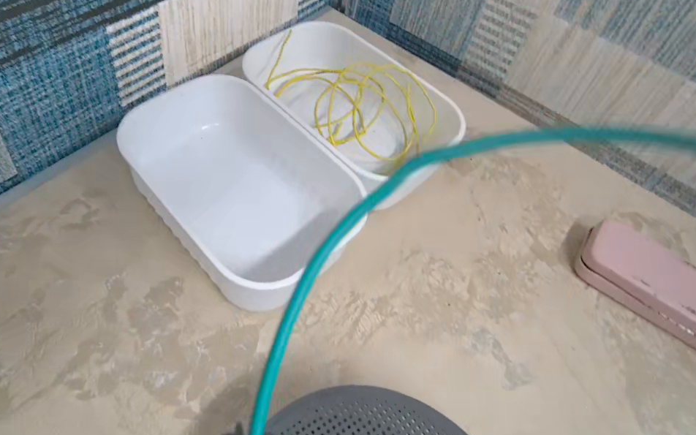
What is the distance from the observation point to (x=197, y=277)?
454mm

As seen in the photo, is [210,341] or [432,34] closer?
[210,341]

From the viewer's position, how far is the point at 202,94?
1.726 ft

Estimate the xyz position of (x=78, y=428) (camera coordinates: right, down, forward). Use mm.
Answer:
(-209, 153, 358)

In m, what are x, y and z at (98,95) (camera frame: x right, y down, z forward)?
(-0.291, -0.133, 0.522)

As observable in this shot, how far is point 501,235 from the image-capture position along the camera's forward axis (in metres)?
0.57

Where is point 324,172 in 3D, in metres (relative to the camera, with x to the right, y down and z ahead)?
(-0.028, -0.044, 0.503)

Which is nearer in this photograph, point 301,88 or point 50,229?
point 50,229

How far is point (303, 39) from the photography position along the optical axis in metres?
0.61

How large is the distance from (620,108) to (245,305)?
1.746 feet

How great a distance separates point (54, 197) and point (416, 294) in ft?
1.24

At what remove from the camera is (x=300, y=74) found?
0.63m

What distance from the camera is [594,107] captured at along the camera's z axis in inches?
27.58

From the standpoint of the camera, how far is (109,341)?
40.1 cm

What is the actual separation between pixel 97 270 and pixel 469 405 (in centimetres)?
34.8

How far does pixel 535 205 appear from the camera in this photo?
1.979 ft

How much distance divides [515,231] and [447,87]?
0.23 m

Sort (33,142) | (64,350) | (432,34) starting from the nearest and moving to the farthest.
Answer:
(64,350) < (33,142) < (432,34)

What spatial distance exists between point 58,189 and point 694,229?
699mm

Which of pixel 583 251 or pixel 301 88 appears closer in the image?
pixel 583 251

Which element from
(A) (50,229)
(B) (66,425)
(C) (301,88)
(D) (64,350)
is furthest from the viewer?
(C) (301,88)

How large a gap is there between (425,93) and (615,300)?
0.887 feet

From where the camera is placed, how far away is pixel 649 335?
53.2 cm
